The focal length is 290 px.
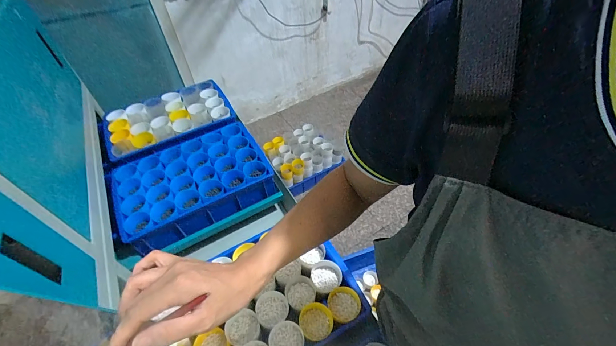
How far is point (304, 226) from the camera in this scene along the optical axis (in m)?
0.37

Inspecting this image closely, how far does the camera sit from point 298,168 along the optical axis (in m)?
1.46

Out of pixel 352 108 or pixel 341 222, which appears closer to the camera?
pixel 341 222

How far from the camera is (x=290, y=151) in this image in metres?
1.51

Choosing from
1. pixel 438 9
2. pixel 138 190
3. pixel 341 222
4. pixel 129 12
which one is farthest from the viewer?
pixel 129 12

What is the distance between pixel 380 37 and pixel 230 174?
5.726 feet

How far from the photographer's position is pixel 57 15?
3.610 ft

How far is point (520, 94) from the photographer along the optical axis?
0.17 metres

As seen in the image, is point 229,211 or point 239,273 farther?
point 229,211

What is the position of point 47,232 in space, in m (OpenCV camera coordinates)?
(-0.397, 0.090, 0.438)

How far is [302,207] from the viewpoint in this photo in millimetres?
385

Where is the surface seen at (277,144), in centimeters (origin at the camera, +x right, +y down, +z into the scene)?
(-16.5, -15.5, 154.7)

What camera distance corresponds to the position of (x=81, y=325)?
338mm

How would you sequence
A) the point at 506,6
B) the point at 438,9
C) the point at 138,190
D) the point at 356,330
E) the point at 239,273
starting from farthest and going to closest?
the point at 138,190 > the point at 356,330 > the point at 239,273 > the point at 438,9 > the point at 506,6

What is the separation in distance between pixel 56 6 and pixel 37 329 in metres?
1.30

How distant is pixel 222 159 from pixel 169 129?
0.817 ft

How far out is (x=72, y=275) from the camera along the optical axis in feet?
1.46

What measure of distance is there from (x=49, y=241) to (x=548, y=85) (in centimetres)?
61.1

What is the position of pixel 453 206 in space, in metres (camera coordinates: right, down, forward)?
(0.107, 0.025, 0.212)

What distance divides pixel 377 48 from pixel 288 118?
0.85 meters

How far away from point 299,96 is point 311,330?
5.544 feet

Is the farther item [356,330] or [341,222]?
[356,330]

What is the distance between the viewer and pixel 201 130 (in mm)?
935
